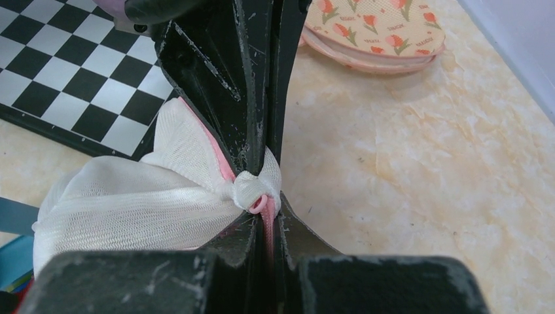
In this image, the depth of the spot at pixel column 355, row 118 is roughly 34 centimetres.
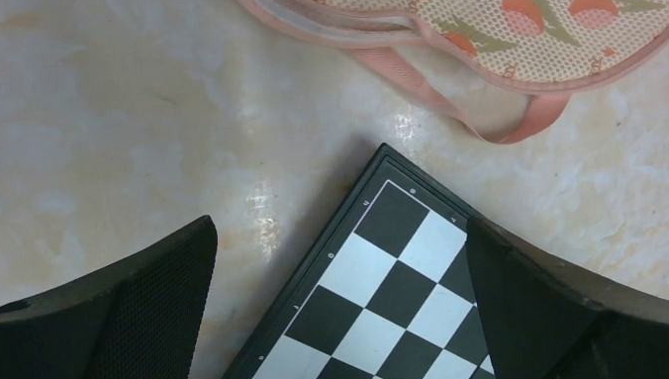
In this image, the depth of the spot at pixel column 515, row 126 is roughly 28 centimetres.
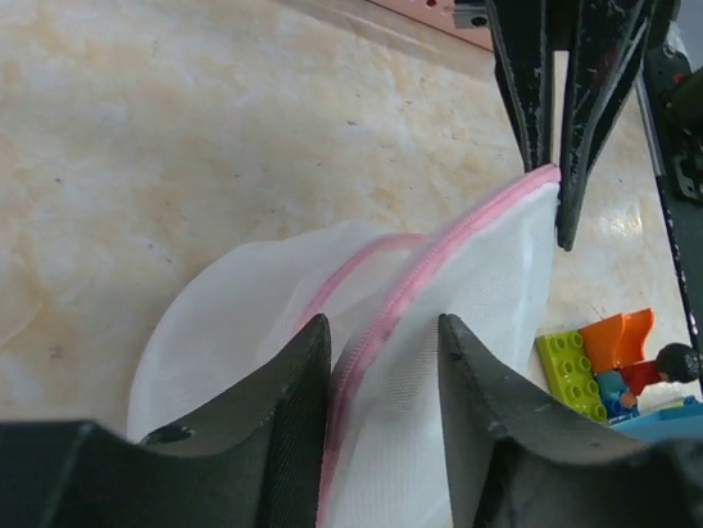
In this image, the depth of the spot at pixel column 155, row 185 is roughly 30 centimetres.
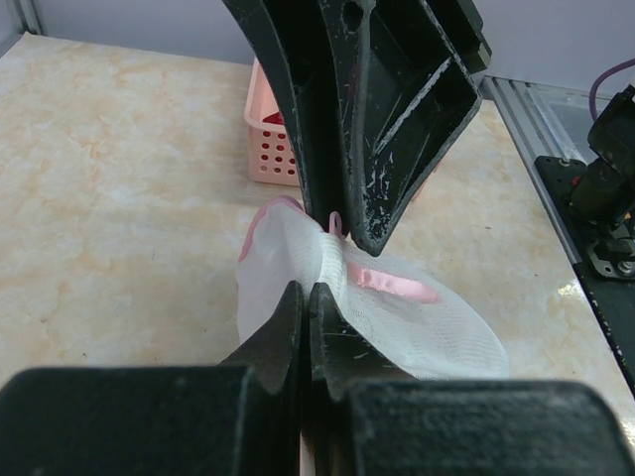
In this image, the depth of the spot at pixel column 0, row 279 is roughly 35 centimetres.
